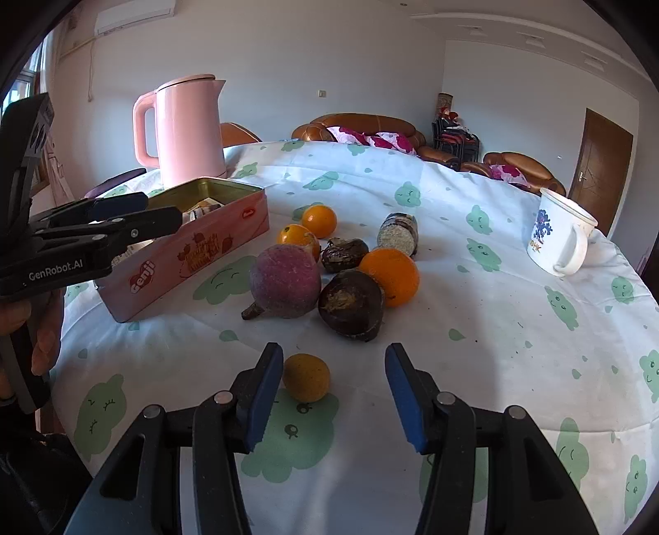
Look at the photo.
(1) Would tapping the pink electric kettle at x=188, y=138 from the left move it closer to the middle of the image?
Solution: yes
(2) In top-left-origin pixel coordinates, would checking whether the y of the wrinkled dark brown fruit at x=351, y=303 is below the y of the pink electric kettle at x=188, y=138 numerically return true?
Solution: no
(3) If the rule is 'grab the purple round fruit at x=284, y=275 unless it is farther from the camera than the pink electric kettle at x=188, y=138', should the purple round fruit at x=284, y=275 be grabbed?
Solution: yes
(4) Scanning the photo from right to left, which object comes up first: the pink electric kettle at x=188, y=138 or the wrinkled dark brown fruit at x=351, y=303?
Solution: the wrinkled dark brown fruit
